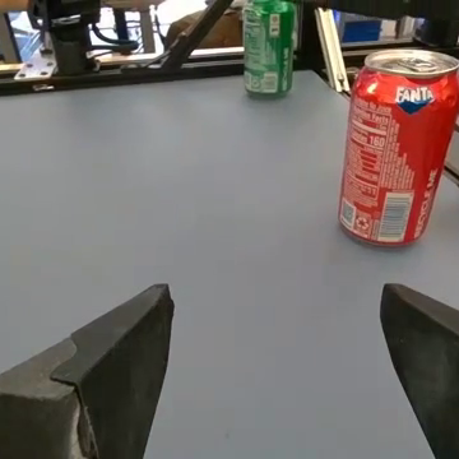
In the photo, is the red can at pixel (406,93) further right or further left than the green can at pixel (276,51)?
right

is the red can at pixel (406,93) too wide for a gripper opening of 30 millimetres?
yes

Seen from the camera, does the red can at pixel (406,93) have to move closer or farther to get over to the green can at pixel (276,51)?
farther

